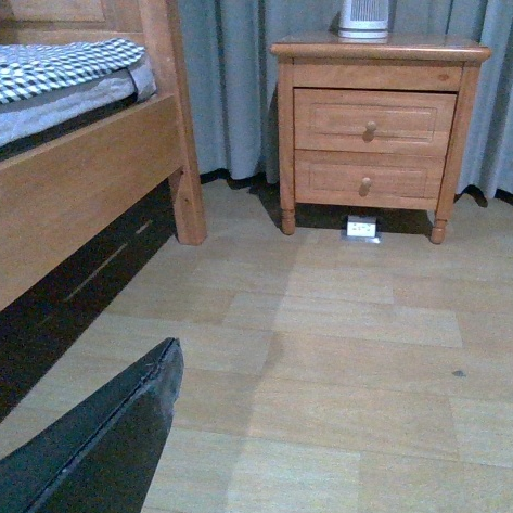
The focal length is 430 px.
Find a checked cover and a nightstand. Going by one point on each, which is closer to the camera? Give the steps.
Checked cover: at (4, 73), depth ≈ 58.0 cm
Nightstand: at (375, 111), depth ≈ 99.6 cm
Depths: 58.0 < 99.6
Answer: checked cover
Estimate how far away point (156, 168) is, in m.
0.838
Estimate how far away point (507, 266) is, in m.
1.102
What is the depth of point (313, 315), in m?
0.927
